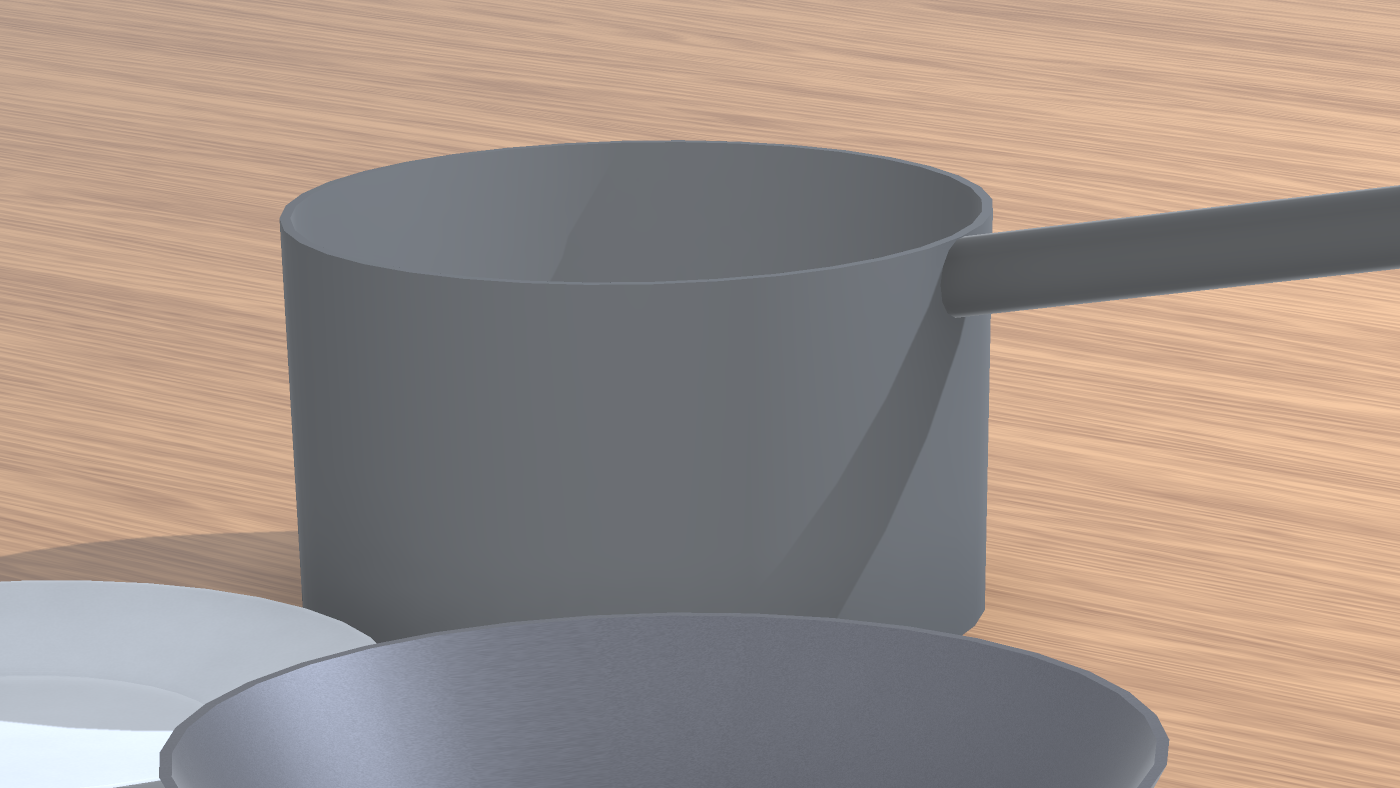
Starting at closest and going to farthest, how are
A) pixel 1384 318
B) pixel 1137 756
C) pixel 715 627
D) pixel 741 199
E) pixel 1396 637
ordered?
1. pixel 1137 756
2. pixel 715 627
3. pixel 1396 637
4. pixel 741 199
5. pixel 1384 318

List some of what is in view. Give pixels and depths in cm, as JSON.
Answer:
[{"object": "pot", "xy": [692, 385], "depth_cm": 168.3}]

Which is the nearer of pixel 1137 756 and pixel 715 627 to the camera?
pixel 1137 756

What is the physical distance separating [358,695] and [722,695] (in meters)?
0.095

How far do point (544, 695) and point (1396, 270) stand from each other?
2.242 ft

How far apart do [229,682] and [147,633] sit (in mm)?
44

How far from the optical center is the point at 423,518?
1.711 metres

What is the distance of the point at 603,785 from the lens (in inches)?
63.07

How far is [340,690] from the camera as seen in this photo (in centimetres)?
158.0

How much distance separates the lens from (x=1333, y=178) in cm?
237.6

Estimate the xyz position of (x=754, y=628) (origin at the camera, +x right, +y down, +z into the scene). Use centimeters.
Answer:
(1.4, 6.0, 161.3)

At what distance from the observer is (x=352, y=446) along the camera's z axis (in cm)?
172.7

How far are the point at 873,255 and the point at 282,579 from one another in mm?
196

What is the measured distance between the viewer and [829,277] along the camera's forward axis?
5.544 ft

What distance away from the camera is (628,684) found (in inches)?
63.40

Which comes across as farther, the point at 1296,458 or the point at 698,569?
the point at 1296,458

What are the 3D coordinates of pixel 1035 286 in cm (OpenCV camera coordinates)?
(9.1, -2.9, 170.9)

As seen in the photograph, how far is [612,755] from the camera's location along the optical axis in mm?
1605
